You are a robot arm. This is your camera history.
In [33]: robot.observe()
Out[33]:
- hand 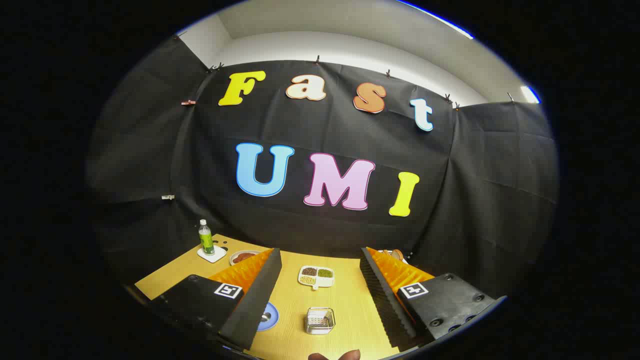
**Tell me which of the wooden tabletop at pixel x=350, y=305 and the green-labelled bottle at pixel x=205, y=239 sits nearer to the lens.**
wooden tabletop

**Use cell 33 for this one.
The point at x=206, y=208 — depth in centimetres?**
86.0

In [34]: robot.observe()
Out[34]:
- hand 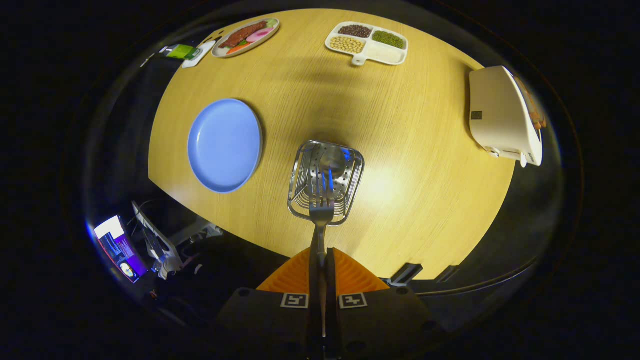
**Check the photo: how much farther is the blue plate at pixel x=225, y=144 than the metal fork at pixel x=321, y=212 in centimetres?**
12.2

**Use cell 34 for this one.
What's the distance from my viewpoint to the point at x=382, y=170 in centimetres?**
26.4

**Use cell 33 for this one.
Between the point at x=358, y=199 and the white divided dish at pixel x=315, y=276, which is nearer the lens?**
white divided dish at pixel x=315, y=276

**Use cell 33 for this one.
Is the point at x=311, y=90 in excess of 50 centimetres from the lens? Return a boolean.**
True

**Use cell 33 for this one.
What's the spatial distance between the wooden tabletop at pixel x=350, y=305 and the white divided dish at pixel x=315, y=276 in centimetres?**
22.3

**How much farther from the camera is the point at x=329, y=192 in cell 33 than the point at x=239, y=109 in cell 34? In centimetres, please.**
57.8

